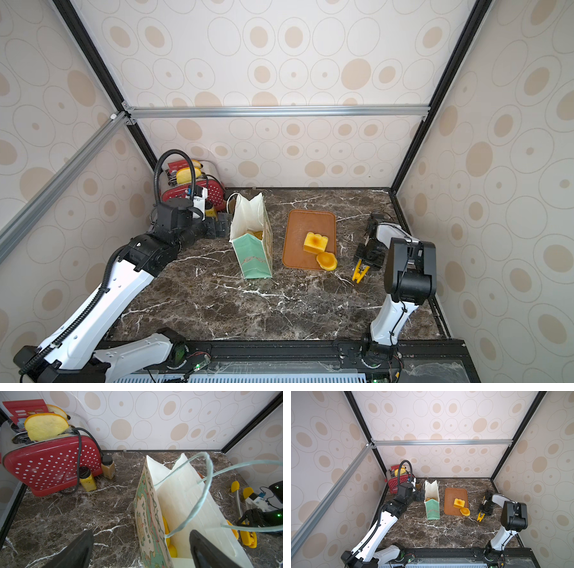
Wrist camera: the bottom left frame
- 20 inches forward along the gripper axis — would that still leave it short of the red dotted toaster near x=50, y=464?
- No
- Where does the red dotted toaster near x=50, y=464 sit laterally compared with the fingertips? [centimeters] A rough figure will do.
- 27 centimeters left, more or less.
